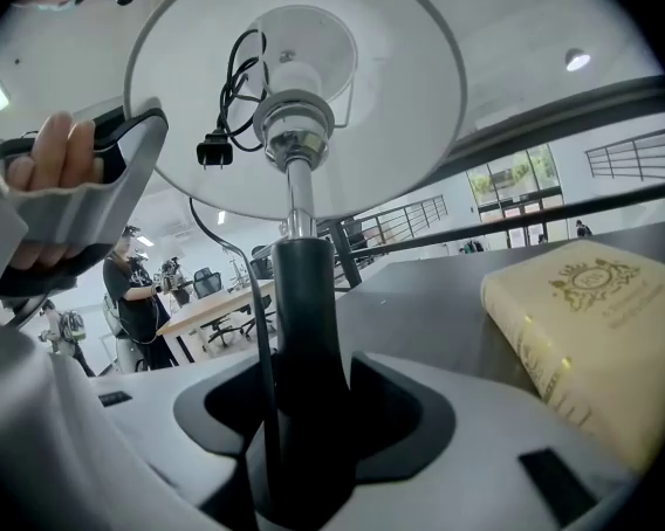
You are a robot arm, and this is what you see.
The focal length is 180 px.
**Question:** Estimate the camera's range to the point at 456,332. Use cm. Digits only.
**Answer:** 16.8

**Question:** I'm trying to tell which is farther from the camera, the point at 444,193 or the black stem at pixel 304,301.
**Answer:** point at 444,193

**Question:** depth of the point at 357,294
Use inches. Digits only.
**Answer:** 15.0

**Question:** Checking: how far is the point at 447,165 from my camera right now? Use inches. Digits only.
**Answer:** 14.3

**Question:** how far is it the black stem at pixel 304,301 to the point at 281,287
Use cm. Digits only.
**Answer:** 1.5

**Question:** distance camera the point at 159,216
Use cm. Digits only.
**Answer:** 399.9

